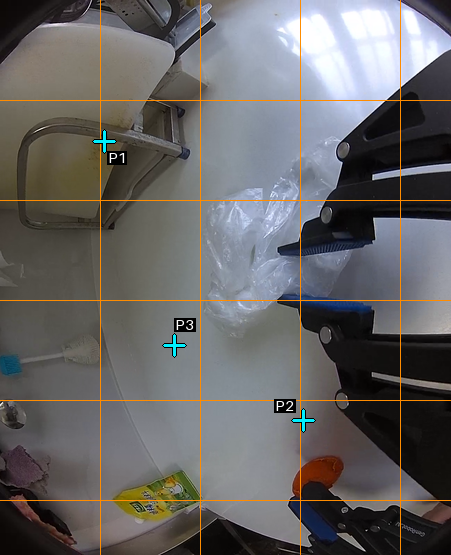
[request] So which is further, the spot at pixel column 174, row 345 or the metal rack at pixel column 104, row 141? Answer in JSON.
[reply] {"result": "spot at pixel column 174, row 345"}
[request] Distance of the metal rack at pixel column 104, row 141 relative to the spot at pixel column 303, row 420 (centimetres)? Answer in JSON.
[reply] {"result_cm": 28.6}
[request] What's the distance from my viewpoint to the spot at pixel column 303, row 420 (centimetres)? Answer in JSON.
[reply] {"result_cm": 13.6}
